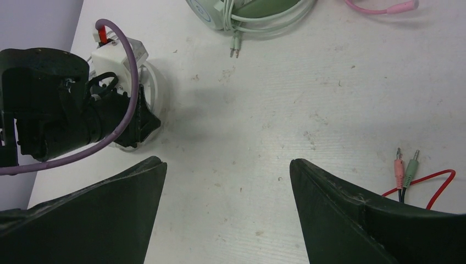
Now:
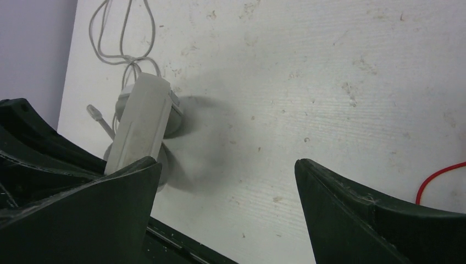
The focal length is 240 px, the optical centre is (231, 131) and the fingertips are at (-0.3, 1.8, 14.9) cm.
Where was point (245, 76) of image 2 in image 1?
[226, 128]
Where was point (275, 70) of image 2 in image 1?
[250, 123]
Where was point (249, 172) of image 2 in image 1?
[233, 210]
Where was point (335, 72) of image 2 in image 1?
[297, 123]
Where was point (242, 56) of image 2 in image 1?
[222, 111]
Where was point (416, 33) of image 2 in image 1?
[350, 95]
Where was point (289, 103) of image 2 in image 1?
[264, 149]
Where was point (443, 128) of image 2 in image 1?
[378, 163]
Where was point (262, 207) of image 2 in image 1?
[246, 242]
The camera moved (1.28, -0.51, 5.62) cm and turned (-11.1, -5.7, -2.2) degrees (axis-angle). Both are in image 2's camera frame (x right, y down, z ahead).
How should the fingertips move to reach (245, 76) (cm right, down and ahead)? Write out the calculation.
In image 1: (226, 128)
Lens distortion: small
Corrected for the turn = (226, 128) rotated by (11.1, 5.7, 2.2) degrees = (251, 81)
Parallax in x = 251 - 245 = 6 px, too small to triangulate
Estimated depth ≈ 33.6 cm
Right of the camera = (x - centre x) × depth / focal length = (245 - 231) × 33.6 / 240 = 2.0 cm
Down from the camera = (y - centre y) × depth / focal length = (76 - 131) × 33.6 / 240 = -7.7 cm
From the fingertips = (right, down, depth) - fingertips = (2.0, -7.7, 33.6) - (-0.3, 1.8, 14.9) = (2.3, -9.5, 18.7) cm
Between the fingers? no
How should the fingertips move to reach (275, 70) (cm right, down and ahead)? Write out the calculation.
In image 1: (250, 123)
Lens distortion: small
Corrected for the turn = (250, 123) rotated by (11.1, 5.7, 2.2) degrees = (276, 76)
Parallax in y = 76 - 70 = 6 px, too small to triangulate
Estimated depth ≈ 31.1 cm
Right of the camera = (x - centre x) × depth / focal length = (275 - 231) × 31.1 / 240 = 5.7 cm
Down from the camera = (y - centre y) × depth / focal length = (70 - 131) × 31.1 / 240 = -7.9 cm
From the fingertips = (right, down, depth) - fingertips = (5.7, -7.9, 31.1) - (-0.3, 1.8, 14.9) = (6.0, -9.7, 16.2) cm
Between the fingers? no
